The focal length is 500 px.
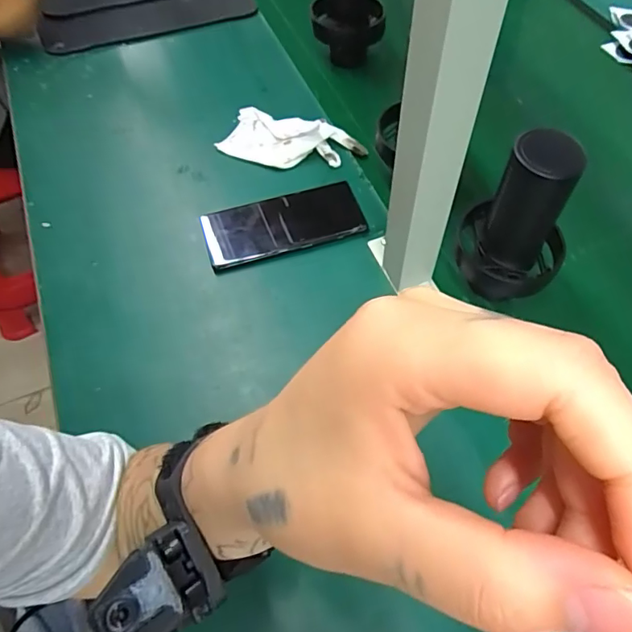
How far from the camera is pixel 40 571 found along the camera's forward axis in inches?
10.99

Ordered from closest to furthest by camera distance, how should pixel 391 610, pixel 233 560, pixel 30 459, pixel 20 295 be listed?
pixel 233 560 → pixel 30 459 → pixel 391 610 → pixel 20 295

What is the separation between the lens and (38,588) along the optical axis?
0.285 meters

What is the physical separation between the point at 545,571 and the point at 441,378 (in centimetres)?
4.0

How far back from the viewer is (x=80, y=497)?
284 mm

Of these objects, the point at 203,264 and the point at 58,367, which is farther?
the point at 203,264

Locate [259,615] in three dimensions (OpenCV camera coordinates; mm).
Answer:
(-37, 211, 379)

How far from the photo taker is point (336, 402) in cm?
12.1

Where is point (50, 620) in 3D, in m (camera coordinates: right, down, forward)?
(-0.197, 0.229, 0.426)

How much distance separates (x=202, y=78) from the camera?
64.2 cm

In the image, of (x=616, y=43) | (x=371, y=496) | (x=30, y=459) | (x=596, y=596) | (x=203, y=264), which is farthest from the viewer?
(x=616, y=43)

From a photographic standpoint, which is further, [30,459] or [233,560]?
[30,459]

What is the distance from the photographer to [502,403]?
0.322 feet

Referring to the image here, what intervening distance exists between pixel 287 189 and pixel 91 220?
0.200m

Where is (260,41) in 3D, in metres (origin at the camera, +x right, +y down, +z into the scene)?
(-0.072, -0.374, 0.665)

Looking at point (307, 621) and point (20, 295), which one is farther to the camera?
point (20, 295)

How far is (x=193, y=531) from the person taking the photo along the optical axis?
8.77 inches

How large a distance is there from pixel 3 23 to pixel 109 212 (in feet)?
1.011

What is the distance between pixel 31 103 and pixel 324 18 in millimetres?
380

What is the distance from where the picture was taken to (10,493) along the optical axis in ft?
0.855

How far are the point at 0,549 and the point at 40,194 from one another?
40.7 centimetres

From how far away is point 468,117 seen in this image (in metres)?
0.304

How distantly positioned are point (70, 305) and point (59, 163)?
201mm
